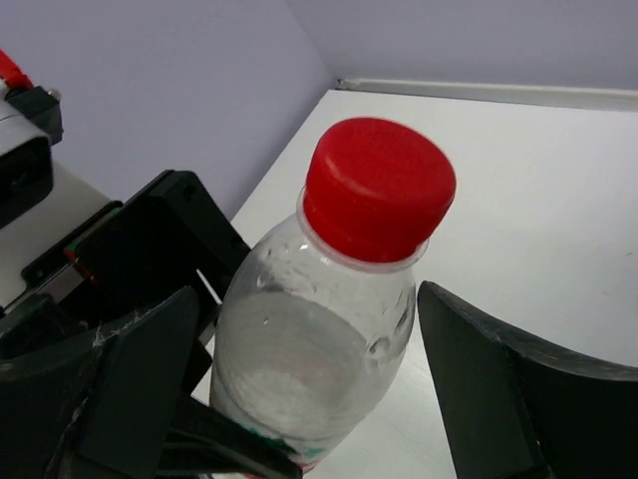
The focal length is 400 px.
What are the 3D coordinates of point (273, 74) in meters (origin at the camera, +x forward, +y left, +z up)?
(0.813, 0.098, 0.348)

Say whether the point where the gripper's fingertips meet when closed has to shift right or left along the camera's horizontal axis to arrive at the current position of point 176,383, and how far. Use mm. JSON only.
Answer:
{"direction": "left", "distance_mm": 42}

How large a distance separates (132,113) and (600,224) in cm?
70.6

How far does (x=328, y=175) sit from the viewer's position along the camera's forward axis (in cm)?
9.9

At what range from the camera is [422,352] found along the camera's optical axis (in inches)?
18.53

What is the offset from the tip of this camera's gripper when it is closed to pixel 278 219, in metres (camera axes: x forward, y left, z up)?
(0.593, 0.074, 0.063)

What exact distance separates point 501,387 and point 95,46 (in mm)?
734

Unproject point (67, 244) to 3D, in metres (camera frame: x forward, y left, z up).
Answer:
(0.157, 0.102, -0.001)

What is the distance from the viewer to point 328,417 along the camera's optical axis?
14.4 centimetres

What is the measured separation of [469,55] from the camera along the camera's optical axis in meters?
0.622

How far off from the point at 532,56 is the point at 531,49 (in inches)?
0.45

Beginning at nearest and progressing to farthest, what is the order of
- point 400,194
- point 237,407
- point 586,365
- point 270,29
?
1. point 586,365
2. point 400,194
3. point 237,407
4. point 270,29

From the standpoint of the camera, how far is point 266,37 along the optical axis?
2.547ft

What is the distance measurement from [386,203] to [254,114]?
778 millimetres

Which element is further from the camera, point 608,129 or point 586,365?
point 608,129

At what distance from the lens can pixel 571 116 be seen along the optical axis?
525 millimetres

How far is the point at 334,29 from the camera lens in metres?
0.764

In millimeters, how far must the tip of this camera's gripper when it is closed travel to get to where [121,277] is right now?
81

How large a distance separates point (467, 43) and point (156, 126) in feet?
1.766

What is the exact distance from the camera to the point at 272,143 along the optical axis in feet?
2.836

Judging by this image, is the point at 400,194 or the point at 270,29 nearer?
the point at 400,194

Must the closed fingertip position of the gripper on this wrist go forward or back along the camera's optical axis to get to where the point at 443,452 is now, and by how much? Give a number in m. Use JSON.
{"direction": "forward", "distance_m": 0.257}

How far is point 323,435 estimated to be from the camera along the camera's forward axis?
0.502ft

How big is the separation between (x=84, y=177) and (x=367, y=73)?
1.889 ft

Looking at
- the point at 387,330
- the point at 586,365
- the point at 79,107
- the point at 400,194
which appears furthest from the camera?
the point at 79,107

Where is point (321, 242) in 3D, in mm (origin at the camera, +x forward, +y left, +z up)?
(110, 0, 0)

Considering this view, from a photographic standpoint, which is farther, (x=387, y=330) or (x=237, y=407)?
(x=237, y=407)
